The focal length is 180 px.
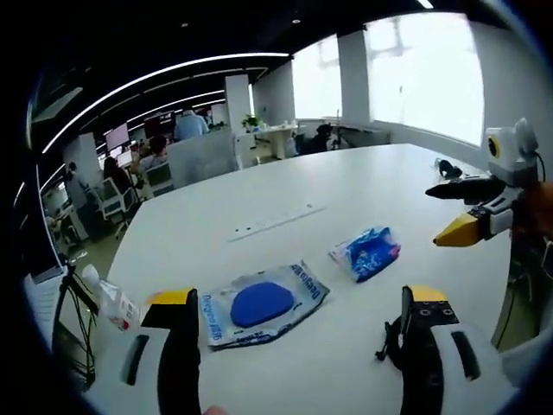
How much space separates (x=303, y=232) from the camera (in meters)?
0.46

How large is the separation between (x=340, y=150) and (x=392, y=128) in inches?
61.09

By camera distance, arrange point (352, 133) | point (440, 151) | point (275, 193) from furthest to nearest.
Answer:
1. point (352, 133)
2. point (440, 151)
3. point (275, 193)

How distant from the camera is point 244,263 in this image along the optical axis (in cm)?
37.8

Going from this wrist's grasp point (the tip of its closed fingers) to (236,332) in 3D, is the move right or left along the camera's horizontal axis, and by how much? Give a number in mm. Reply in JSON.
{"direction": "left", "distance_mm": 87}

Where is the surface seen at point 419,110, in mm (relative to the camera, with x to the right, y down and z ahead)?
(1580, -1293, 1633)

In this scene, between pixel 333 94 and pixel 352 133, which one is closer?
pixel 352 133

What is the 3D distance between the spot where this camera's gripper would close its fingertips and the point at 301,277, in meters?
0.21

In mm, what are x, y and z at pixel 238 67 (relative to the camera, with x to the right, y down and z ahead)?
(-1540, -3982, 3686)

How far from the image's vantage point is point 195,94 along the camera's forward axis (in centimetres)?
426.6

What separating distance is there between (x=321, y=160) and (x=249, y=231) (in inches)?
27.22

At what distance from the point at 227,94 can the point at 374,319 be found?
5961mm

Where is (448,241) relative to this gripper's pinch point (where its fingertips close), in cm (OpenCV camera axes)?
(15.0, -2.3, 0.2)

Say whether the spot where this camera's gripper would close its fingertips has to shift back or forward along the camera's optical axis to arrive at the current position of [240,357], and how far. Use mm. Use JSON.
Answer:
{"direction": "forward", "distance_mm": 76}

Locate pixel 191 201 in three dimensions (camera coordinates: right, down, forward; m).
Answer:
(-0.428, -0.046, 0.677)

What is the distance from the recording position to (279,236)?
45.0 cm

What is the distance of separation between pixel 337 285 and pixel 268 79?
20.260ft

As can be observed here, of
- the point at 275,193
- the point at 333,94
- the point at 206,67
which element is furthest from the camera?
the point at 206,67

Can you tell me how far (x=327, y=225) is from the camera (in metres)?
0.48

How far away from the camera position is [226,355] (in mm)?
201

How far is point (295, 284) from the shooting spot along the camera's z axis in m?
0.31

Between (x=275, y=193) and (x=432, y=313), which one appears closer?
(x=432, y=313)

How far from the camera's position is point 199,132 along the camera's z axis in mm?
2044

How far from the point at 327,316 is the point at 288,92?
16.260 feet

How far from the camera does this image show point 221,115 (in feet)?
16.48

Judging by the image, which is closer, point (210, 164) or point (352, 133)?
point (210, 164)

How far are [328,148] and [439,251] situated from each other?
9.060 ft
